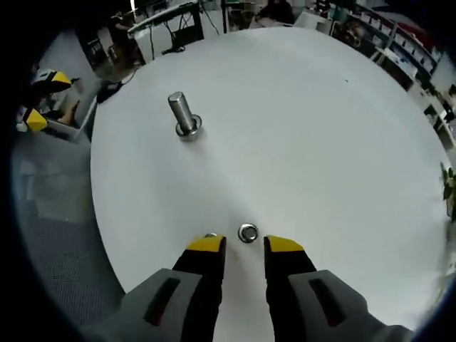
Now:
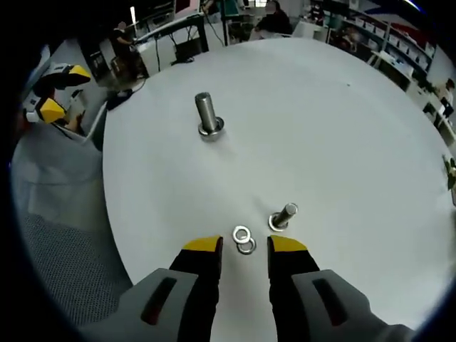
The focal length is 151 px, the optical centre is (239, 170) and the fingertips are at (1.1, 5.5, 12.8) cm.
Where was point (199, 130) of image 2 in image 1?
[177, 130]
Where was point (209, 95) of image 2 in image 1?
[182, 95]
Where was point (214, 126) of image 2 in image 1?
[191, 125]
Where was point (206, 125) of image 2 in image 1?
[183, 125]
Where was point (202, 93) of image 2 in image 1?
[175, 93]
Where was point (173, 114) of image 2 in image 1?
[156, 110]
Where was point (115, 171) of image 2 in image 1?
[101, 169]
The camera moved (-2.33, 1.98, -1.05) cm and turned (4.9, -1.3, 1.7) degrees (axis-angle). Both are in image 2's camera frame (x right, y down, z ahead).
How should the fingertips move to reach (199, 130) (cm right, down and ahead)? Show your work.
Same point in image 1: (177, 130)
Lens distortion: too large to triangulate
Depth by eye ~ 19.5 cm
Right of the camera ~ -5.3 cm
Down from the camera ~ -5.4 cm
Offset = (right, down, depth) - fingertips = (-5.3, -5.4, 19.5) - (1.1, 5.5, 12.8) = (-6.4, -10.9, 6.7) cm
Between the fingers? no
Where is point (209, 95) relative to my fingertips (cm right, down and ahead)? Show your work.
Same point in image 1: (182, 95)
Lens distortion: too large to triangulate
Depth by eye ~ 15.3 cm
Right of the camera ~ -3.4 cm
Down from the camera ~ -8.4 cm
Offset = (right, down, depth) - fingertips = (-3.4, -8.4, 15.3) - (1.1, 5.5, 12.8) = (-4.5, -13.9, 2.5) cm
Between the fingers? no
